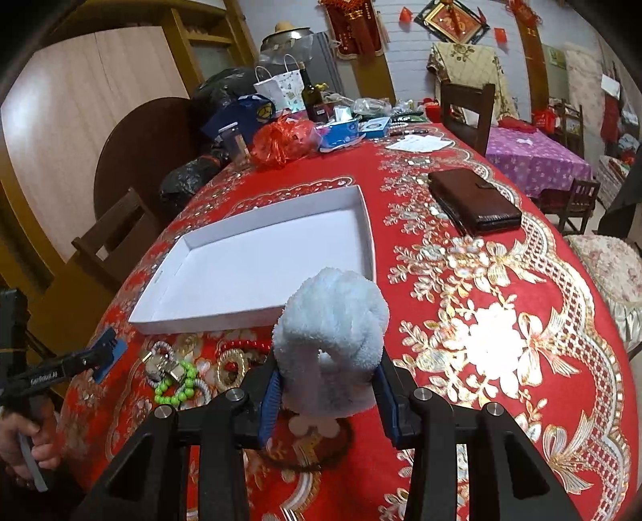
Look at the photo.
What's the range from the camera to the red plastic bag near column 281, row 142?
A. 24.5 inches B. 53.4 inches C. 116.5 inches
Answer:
A
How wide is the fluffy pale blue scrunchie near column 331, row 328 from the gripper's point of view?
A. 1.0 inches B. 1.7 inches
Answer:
B
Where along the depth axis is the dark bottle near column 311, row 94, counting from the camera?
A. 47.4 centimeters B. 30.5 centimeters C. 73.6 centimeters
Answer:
C
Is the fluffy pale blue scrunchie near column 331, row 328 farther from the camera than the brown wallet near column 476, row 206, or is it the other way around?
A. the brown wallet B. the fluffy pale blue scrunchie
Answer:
A
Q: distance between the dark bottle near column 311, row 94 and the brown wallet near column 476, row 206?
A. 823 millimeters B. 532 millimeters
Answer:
A
